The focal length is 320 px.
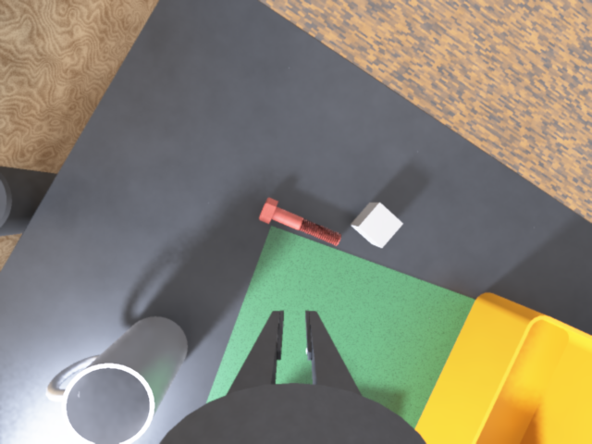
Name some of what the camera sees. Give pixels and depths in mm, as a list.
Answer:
- block (376, 224): 359 mm
- bin (530, 390): 424 mm
- mug (117, 391): 336 mm
- bolt (297, 222): 368 mm

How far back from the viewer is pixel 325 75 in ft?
1.247

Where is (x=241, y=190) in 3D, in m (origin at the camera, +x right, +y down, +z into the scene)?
(-0.065, -0.039, 0.380)

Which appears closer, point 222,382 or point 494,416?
point 222,382

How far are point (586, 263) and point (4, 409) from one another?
757 millimetres

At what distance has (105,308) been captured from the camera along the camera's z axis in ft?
1.234

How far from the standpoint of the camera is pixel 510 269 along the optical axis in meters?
0.415

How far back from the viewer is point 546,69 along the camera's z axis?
4.439 feet

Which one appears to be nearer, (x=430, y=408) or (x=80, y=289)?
(x=80, y=289)

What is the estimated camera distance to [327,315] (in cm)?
39.8

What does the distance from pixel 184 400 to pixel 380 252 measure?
30.5 cm

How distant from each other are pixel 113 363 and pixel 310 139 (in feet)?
0.997

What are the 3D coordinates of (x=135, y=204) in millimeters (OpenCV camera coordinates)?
(-189, -20, 371)

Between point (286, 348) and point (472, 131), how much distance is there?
4.371 ft

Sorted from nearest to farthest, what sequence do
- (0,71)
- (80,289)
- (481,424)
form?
(0,71) < (481,424) < (80,289)

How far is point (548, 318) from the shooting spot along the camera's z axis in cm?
33.0

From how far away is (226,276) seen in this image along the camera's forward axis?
38.5 centimetres

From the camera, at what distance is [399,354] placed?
40.9cm
